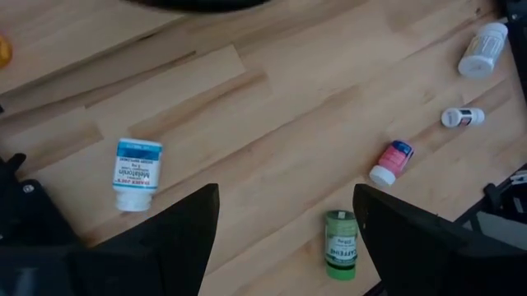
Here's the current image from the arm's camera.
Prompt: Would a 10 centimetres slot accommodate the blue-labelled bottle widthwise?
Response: yes

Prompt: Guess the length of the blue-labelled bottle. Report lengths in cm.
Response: 8.3

